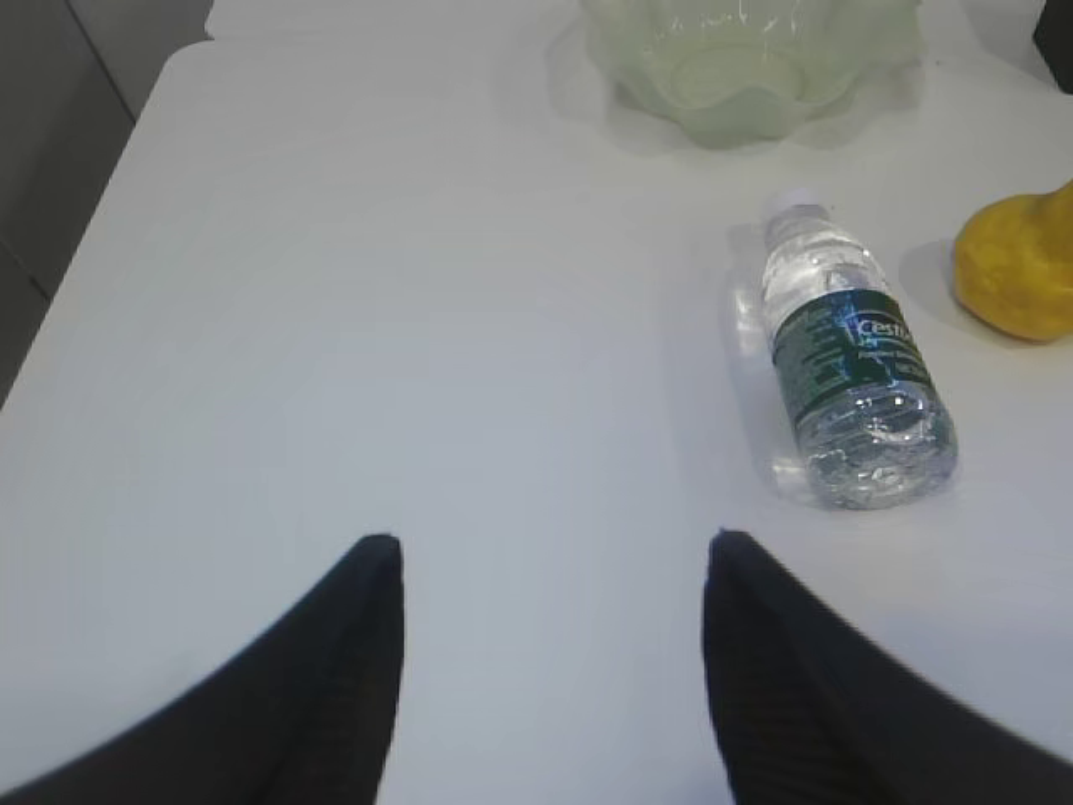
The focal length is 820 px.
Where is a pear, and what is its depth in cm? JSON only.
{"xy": [1021, 262], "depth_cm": 39.4}
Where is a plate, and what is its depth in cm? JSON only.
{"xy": [750, 51], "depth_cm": 60.1}
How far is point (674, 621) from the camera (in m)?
0.349
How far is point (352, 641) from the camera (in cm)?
9.3
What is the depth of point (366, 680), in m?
0.099
